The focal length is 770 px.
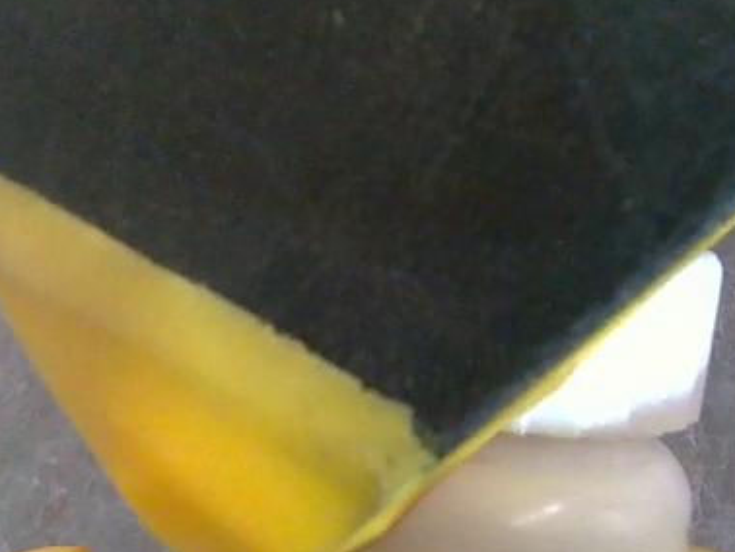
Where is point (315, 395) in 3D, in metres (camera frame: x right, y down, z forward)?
(-0.003, 0.006, 0.037)

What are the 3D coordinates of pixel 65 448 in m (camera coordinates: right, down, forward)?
(-0.141, 0.080, 0.350)

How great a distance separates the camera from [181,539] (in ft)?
0.199

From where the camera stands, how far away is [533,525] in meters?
0.058

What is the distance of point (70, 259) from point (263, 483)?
17 millimetres

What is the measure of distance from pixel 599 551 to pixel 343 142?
1.60 inches

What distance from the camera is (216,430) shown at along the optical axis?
1.67 inches

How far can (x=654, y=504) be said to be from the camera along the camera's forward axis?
6.2 centimetres

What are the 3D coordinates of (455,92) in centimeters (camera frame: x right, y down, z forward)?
(0.4, -0.8, 3.4)

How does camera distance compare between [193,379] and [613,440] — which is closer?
[193,379]

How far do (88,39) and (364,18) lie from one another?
0.016m

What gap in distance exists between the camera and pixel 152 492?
0.188 ft

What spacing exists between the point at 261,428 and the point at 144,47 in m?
0.021

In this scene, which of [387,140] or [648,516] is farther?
[648,516]

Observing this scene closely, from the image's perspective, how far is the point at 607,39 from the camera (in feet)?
0.103

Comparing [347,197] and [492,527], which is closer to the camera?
[347,197]

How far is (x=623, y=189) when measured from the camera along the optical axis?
0.031 meters

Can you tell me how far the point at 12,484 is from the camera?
337 millimetres

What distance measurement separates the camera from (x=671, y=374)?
0.061 m

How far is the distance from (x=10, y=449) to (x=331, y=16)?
1.210ft
